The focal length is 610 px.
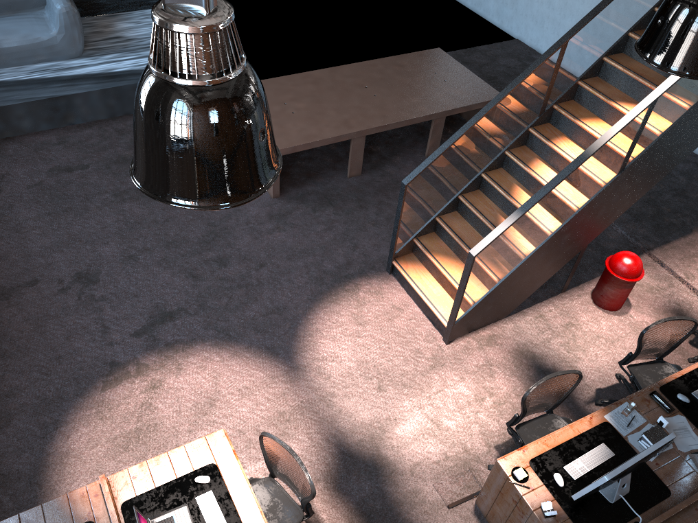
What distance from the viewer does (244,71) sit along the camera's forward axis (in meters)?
1.62

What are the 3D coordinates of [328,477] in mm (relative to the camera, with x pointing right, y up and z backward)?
(-178, -1840, -5188)

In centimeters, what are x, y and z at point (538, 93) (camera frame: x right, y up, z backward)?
(195, 173, -627)

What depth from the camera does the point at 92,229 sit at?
7.14 metres

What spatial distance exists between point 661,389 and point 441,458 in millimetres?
1975

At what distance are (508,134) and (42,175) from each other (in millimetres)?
5769

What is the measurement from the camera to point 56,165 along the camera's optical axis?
7.96 m

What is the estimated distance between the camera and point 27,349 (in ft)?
19.2

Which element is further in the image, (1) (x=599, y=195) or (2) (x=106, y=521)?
(1) (x=599, y=195)

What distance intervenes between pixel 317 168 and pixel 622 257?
402cm

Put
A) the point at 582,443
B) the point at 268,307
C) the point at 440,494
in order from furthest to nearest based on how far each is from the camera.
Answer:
the point at 268,307 → the point at 440,494 → the point at 582,443

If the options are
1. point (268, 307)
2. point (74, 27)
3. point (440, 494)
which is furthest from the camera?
point (74, 27)

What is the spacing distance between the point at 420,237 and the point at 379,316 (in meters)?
1.04

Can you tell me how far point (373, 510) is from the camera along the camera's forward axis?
502 centimetres

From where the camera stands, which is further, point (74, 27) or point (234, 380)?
point (74, 27)

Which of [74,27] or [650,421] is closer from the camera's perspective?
[650,421]

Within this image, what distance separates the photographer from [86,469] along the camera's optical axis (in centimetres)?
507

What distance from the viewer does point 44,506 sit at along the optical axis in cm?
411

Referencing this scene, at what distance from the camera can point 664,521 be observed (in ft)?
14.4

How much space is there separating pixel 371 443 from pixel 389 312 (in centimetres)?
158

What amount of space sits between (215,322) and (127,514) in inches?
95.7

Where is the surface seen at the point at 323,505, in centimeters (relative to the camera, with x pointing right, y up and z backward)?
(-21, -201, -501)

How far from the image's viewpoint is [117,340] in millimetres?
6025
